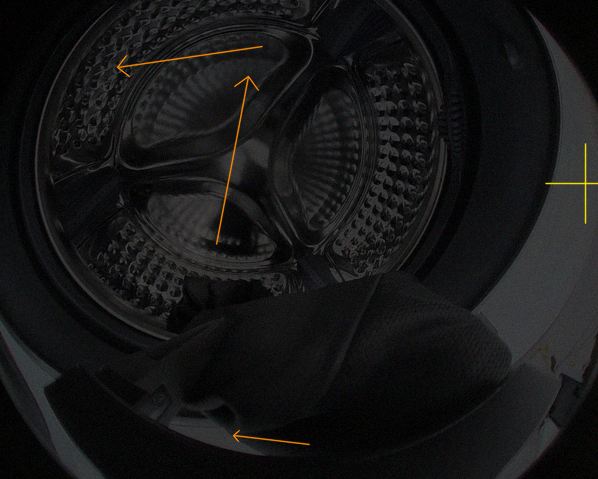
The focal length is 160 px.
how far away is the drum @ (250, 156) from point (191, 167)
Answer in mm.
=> Looks like 100 millimeters.
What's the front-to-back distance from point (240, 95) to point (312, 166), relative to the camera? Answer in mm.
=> Around 96 millimeters deeper.
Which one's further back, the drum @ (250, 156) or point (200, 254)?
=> I'd go with point (200, 254).
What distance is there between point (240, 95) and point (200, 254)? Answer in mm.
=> roughly 315 millimeters
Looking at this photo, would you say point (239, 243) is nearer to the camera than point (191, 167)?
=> No
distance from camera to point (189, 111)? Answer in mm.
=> It's roughly 175 millimeters from the lens.
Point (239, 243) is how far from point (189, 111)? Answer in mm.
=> I get 269 millimeters.
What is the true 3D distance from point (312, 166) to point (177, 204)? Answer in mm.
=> My estimate is 264 millimeters.
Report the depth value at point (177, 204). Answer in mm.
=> Maybe 260 millimeters.
